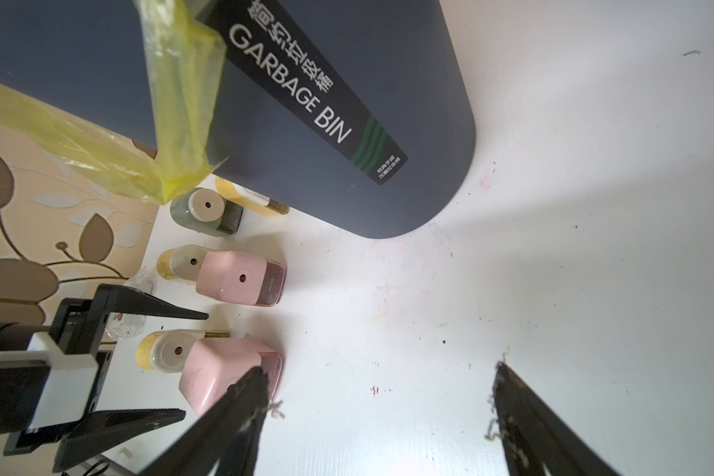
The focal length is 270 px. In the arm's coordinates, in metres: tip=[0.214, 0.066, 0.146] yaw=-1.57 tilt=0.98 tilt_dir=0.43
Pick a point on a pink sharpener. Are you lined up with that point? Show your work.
Pink sharpener: at (222, 357)
Going straight down, the gripper lands at: (475, 368)
Error right in the image ≈ -0.235 m
Error up in the image ≈ 0.003 m
Image right, in the arm's axes = (cos(yaw), sin(yaw)) = (cos(-1.57), sin(-1.57)) = (0.001, -1.000)
Image up, in the arm's axes = (-sin(yaw), cos(yaw)) = (1.000, 0.001)
Move = error right * image right + error up * image up = -0.235 * (0.001, -1.000) + 0.003 * (1.000, 0.001) = (0.003, 0.235) m
Target = tip + move = (0.214, 0.066) + (0.003, 0.235) = (0.217, 0.301) m
Length of the move = sqrt(0.003^2 + 0.235^2) = 0.235 m
Lined up (within 0.02 m)? 0.235 >= 0.02, so no
